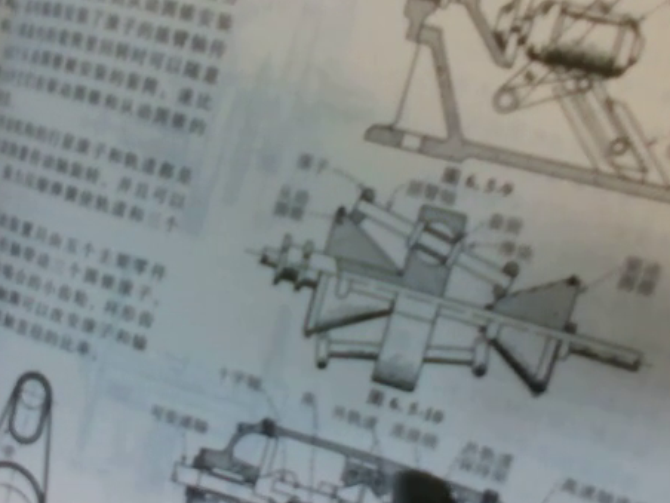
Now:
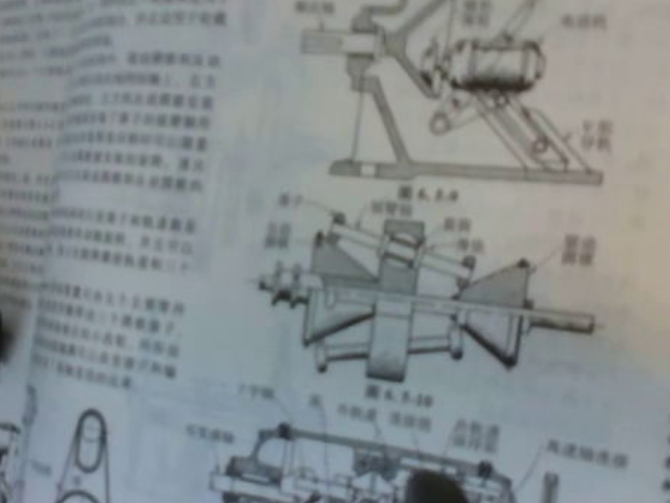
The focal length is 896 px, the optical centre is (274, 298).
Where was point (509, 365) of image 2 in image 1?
[536, 391]
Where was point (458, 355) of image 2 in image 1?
[481, 372]
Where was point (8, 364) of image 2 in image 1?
out of view
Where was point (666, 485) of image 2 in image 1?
out of view
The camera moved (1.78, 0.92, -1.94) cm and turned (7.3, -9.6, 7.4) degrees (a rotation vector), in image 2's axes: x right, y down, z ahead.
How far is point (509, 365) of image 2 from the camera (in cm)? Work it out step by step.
Match in image 1: (536, 391)
Lens distortion: small
Corrected for the turn = (536, 391) rotated by (-7.3, 9.6, -7.4) degrees = (735, 471)
Parallax in x = 735 − 509 = 226 px
Pixels from centre = 735 − 274 = 461 px
Depth = (focal length × move right − pixels from centre × move ahead) / parallax = (896 × 1.78 − 461 × (-1.94)) / 226 = (1594.88 − (-894.34)) / 226 = 2489.22 / 226 = 11.0 cm
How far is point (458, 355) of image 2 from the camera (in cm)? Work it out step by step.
Match in image 1: (481, 372)
Lens distortion: small
Corrected for the turn = (481, 372) rotated by (-7.3, 9.6, -7.4) degrees = (669, 457)
Parallax in x = 669 − 458 = 211 px
Pixels from centre = 669 − 274 = 395 px
Depth = (focal length × move right − pixels from centre × move ahead) / parallax = (896 × 1.78 − 395 × (-1.94)) / 211 = (1594.88 − (-766.3)) / 211 = 2361.18 / 211 = 11.2 cm
